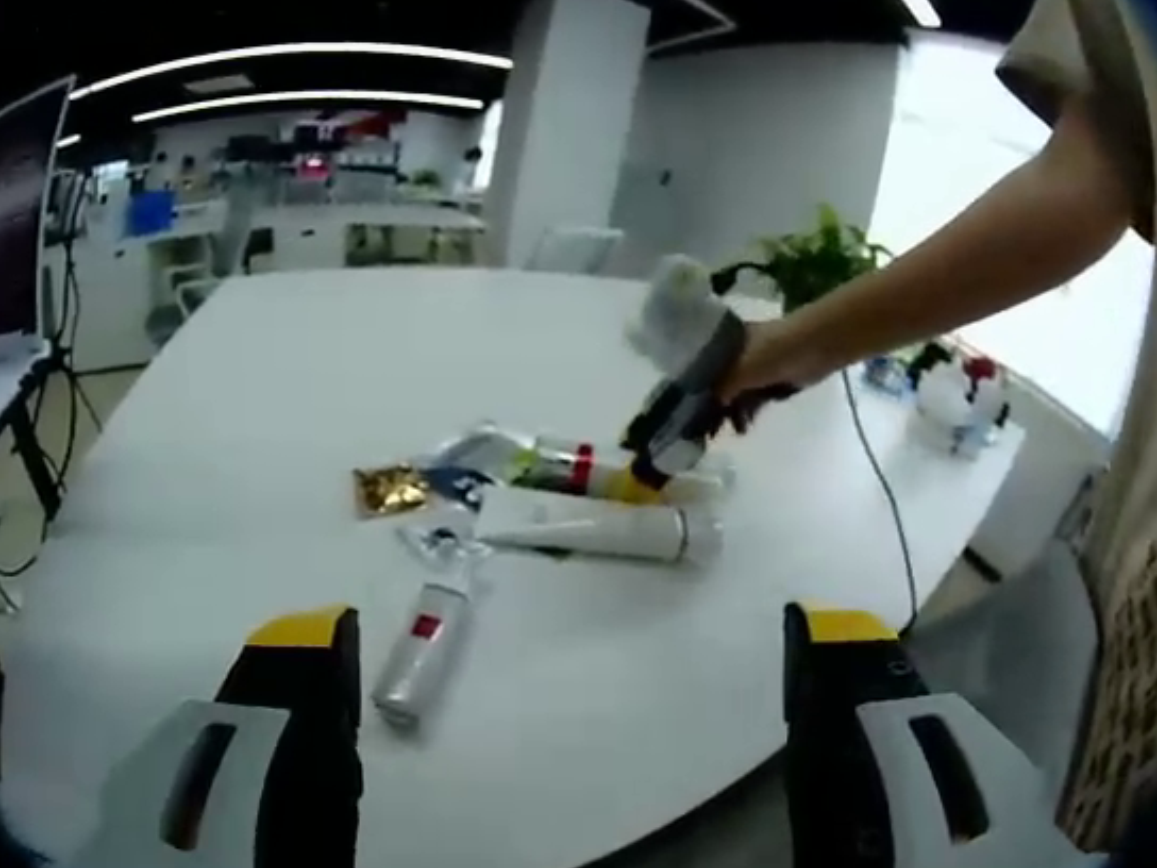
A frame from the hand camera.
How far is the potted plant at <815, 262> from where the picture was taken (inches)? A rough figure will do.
36 in
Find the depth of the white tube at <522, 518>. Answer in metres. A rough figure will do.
0.33 m
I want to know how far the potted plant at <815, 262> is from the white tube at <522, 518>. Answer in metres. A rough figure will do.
0.98 m
